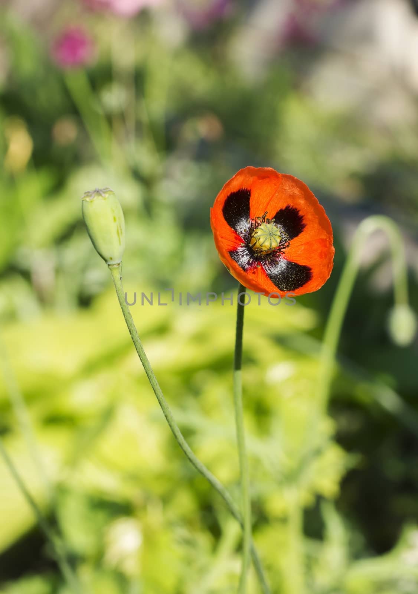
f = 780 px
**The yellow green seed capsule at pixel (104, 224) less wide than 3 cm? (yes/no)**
yes

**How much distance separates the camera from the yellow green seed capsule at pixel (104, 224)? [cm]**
~24.4 cm

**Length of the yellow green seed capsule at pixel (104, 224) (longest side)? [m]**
~0.024 m

